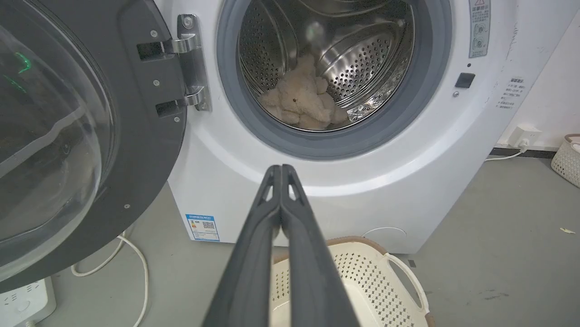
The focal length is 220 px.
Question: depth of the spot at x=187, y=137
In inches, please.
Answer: 15.4 in or so.

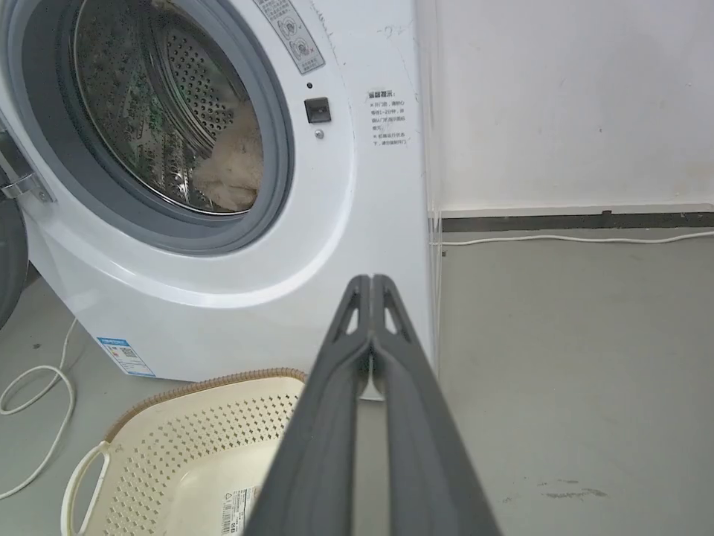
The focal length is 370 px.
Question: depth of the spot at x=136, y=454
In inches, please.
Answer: 19.9 in or so.

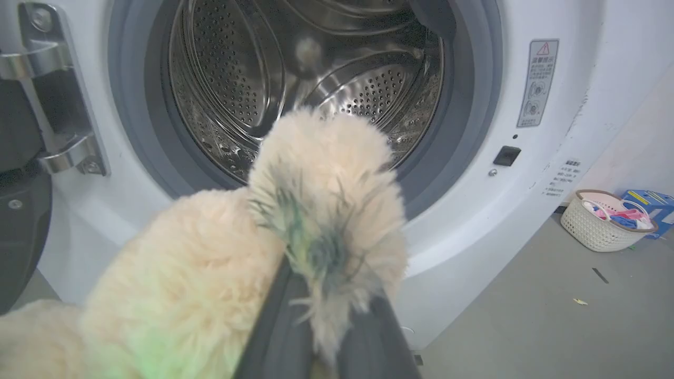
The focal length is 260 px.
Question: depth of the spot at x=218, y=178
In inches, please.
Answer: 12.7 in or so.

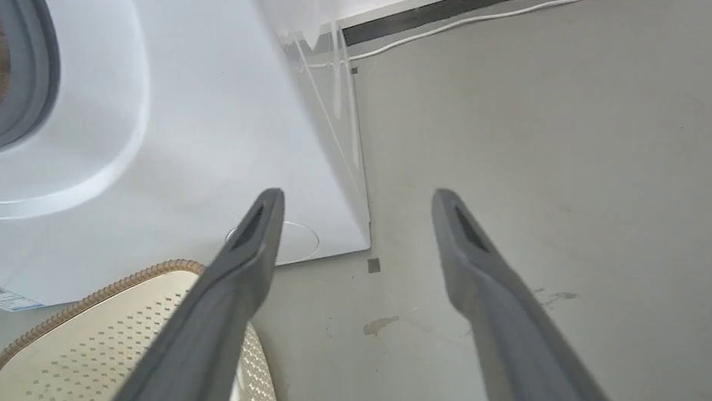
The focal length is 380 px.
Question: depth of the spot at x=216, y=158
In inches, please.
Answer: 13.2 in or so.

